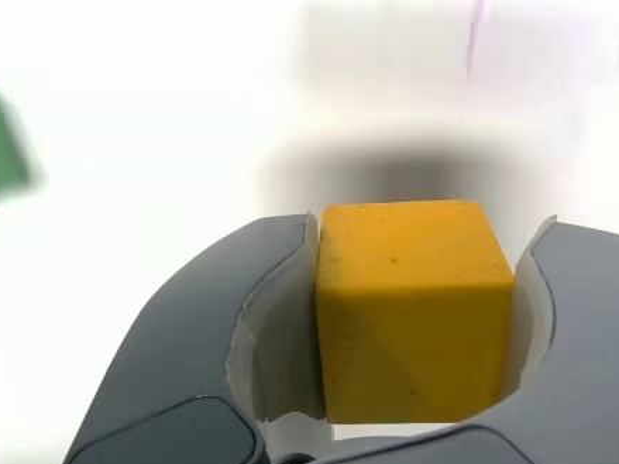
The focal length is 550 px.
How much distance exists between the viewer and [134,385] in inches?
3.06

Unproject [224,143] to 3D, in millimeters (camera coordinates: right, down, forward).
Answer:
(-36, -37, 236)

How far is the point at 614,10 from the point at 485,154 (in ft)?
0.23

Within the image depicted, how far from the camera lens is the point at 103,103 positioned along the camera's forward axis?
0.23m

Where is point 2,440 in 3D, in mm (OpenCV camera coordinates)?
(-177, 120, 308)

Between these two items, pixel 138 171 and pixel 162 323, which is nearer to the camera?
pixel 162 323

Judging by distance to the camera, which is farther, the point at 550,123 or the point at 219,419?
the point at 550,123

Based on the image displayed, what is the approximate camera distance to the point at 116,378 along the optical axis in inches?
3.13

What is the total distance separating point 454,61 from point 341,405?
15.8 centimetres

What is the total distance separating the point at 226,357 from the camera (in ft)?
0.27

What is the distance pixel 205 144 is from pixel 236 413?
0.18 m

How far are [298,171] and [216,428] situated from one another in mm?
180

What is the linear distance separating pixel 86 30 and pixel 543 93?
18.3cm

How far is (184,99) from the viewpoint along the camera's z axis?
22.8 centimetres

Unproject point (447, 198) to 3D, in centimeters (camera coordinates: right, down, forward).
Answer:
(6.2, -1.5, 24.8)

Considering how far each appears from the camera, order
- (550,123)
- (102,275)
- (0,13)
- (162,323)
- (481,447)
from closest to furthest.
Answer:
1. (481,447)
2. (162,323)
3. (0,13)
4. (550,123)
5. (102,275)

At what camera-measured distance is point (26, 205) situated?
0.25 meters

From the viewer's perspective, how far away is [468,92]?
0.23 meters

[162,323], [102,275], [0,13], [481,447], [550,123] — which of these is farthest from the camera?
[102,275]

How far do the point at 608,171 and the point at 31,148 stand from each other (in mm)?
250

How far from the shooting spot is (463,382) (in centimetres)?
11.2

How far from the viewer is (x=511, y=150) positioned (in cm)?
23.9

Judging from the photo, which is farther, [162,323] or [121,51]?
[121,51]
